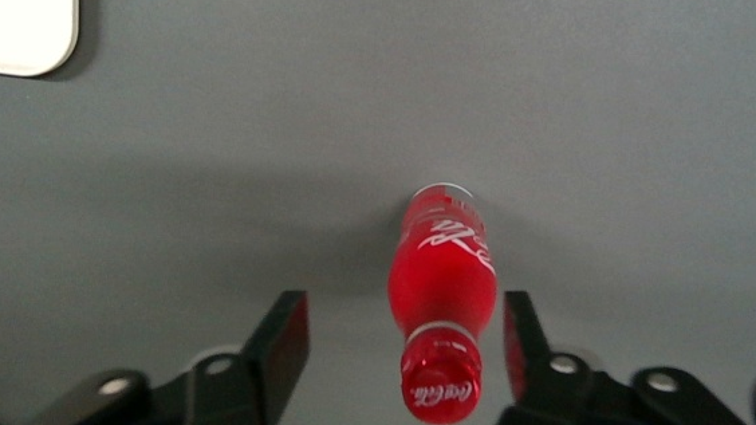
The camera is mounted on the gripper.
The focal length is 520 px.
required jaw opening for the red cap at (441, 359) (centimetres)	3
the red cap at (441, 359) observed depth (centimetres)	18
